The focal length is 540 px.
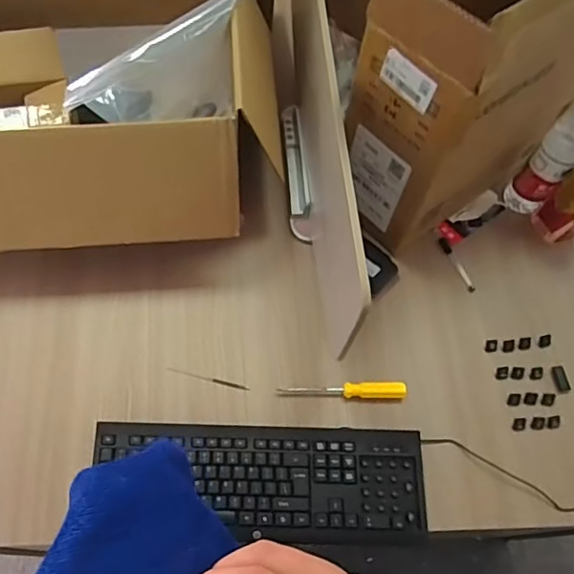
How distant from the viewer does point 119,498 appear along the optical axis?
0.945 ft

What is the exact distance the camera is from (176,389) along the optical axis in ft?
2.501

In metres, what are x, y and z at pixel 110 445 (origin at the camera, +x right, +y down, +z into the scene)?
(-0.239, 0.214, 0.686)

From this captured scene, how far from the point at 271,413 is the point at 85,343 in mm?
295

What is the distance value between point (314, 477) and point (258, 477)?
7.5 cm

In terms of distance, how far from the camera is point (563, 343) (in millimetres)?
868

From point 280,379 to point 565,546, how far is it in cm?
110.4

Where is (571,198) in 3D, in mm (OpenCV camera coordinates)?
(418, -126, 873)

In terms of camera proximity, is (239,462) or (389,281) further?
(389,281)

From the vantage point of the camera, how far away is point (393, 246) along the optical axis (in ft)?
2.970

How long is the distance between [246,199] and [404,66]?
0.333 meters

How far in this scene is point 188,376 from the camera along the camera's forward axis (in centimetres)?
77.4

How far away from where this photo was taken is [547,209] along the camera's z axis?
93.5 cm

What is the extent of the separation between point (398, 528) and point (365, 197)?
48.7 cm

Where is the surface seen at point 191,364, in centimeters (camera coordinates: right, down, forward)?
(-14.5, 11.8, 78.2)

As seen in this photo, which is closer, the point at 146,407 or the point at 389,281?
the point at 146,407

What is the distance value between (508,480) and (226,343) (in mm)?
441

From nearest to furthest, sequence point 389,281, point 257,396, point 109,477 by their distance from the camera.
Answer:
point 109,477, point 257,396, point 389,281

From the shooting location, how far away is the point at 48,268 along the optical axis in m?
0.836

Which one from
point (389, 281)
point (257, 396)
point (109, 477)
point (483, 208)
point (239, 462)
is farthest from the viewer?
point (483, 208)

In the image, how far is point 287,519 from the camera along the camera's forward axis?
0.680 metres

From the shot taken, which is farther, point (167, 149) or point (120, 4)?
point (120, 4)

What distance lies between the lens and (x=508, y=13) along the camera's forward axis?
56.9cm
